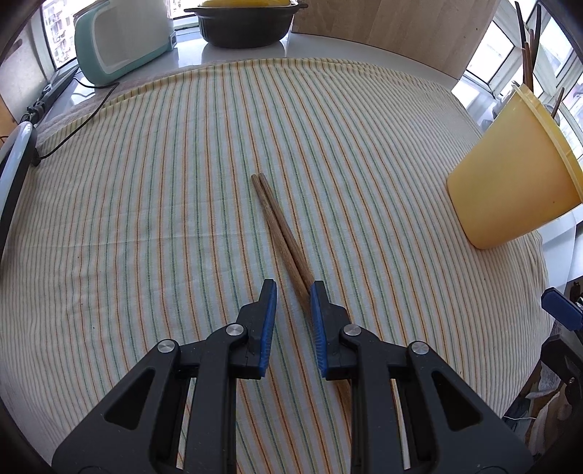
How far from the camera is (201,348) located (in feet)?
0.24

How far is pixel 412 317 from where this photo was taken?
134mm

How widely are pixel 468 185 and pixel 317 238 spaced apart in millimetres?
153

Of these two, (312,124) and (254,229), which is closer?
(254,229)

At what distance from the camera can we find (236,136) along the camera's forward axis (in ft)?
0.55

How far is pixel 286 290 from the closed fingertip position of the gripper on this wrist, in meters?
0.003

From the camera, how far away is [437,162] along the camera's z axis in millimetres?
203

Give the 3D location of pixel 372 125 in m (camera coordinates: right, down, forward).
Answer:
(0.083, -0.108, 0.204)

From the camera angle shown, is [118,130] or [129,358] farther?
[118,130]

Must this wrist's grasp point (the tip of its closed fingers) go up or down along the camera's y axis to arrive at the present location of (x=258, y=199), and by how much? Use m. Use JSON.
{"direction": "up", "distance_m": 0.056}

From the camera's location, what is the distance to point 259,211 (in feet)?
0.48

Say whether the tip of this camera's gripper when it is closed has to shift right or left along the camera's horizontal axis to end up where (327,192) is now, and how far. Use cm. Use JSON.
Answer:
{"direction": "right", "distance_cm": 2.6}

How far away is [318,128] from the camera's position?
187 mm

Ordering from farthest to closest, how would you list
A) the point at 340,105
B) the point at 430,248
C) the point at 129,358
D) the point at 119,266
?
1. the point at 340,105
2. the point at 430,248
3. the point at 119,266
4. the point at 129,358

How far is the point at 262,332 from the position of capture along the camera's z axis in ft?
0.27

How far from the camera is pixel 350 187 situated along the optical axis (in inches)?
6.56

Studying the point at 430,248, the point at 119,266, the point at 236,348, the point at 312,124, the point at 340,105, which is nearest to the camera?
the point at 236,348

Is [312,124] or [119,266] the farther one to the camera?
[312,124]

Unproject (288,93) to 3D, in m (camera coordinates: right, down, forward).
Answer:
(-0.004, -0.142, 0.202)

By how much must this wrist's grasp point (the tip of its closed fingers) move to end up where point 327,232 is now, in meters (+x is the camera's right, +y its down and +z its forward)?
(0.023, -0.034, 0.018)

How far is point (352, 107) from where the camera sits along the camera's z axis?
211 mm

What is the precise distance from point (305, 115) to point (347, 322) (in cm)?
18.0

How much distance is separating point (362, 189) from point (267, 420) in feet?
0.57

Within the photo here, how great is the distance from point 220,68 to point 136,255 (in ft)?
0.74

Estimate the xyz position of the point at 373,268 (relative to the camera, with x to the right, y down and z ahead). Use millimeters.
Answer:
(55, 26, 144)

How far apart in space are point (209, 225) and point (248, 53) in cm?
27.2

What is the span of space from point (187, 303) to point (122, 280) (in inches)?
1.96
